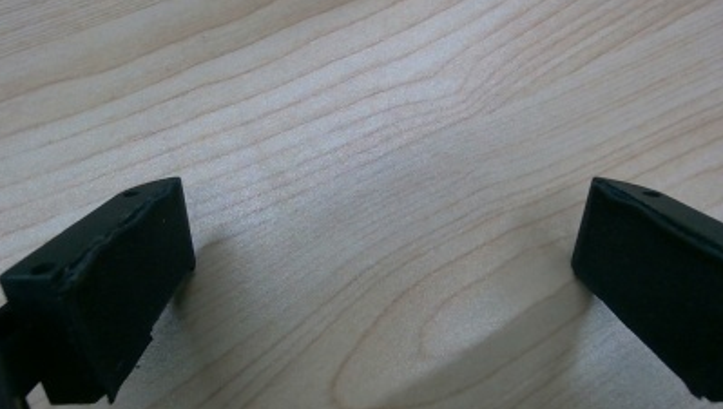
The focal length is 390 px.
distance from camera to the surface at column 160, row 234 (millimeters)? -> 73mm
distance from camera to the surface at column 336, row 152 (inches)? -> 4.3in
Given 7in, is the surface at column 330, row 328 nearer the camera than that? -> yes
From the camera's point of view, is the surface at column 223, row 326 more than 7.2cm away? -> yes
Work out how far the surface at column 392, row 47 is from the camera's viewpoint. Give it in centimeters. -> 12.4cm
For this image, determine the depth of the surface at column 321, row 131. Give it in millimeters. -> 113mm
